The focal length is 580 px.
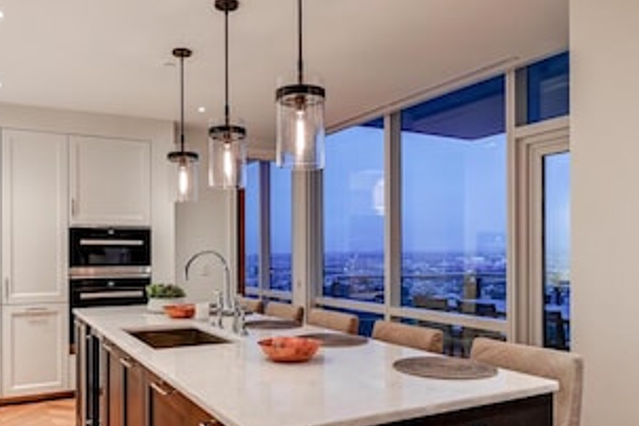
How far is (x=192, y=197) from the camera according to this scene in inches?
141

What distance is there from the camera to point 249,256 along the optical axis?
7.22m

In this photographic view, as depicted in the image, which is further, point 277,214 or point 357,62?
point 277,214

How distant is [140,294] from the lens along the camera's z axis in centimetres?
548

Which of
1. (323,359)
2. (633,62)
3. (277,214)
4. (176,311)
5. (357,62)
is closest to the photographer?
(323,359)

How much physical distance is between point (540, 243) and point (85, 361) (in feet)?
10.4

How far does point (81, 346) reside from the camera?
3865 mm

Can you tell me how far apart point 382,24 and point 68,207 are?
10.9 ft

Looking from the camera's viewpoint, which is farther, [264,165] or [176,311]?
[264,165]

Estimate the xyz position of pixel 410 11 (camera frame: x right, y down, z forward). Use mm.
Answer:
(481, -1094, 3327)

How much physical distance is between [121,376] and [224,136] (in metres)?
1.34

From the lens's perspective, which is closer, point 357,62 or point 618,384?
point 618,384

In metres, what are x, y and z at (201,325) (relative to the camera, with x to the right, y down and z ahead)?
(-0.68, 0.65, 3.25)

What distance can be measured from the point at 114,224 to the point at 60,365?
1385 millimetres

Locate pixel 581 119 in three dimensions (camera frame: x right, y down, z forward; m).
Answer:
(1.23, -0.44, 2.92)

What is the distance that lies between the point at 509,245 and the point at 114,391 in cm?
282

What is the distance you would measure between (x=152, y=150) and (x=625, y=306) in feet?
14.3

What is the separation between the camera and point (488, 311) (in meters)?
4.47

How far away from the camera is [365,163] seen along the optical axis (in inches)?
235

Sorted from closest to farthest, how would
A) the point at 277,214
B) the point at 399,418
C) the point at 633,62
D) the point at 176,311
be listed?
the point at 399,418 < the point at 633,62 < the point at 176,311 < the point at 277,214

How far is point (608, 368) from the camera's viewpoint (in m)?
2.71

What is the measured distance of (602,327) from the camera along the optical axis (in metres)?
2.75

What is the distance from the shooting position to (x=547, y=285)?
4.08 meters
